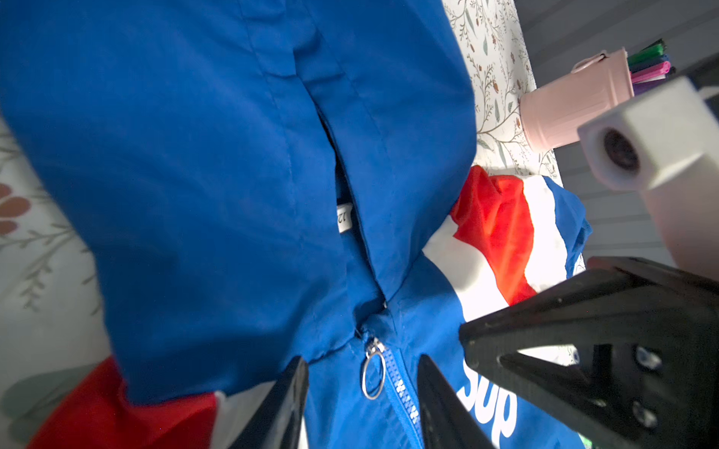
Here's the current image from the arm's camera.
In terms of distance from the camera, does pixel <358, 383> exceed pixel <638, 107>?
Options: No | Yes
Yes
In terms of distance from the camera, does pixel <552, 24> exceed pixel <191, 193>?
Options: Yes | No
Yes
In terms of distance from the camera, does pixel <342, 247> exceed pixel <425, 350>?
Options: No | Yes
No
